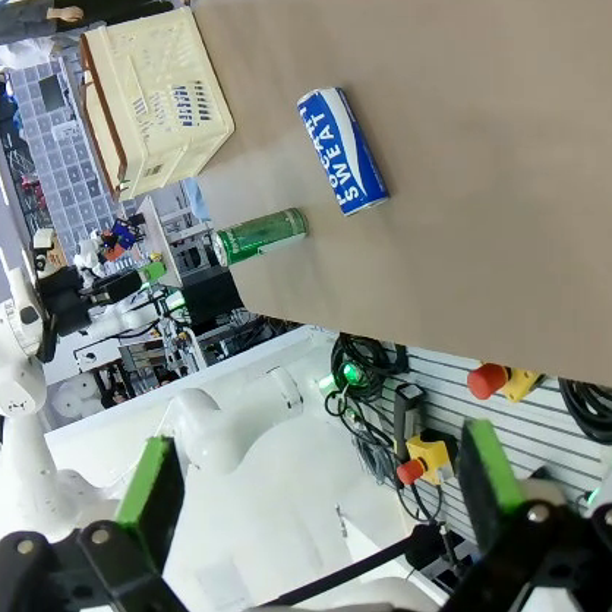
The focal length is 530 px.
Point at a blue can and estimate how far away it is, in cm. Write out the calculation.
Pixel: (341, 154)
Opposite edges: (316, 90), (367, 206)
Size in the image = sqrt((367 - 316)^2 + (206 - 90)^2) = 127 px
Real size ≈ 12.9 cm
Depth = focal length * real size / size in the image = 530 * 12.9 / 127 = 53.8 cm
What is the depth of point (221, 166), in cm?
98.3
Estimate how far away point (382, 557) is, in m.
0.706
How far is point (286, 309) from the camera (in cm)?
94.7
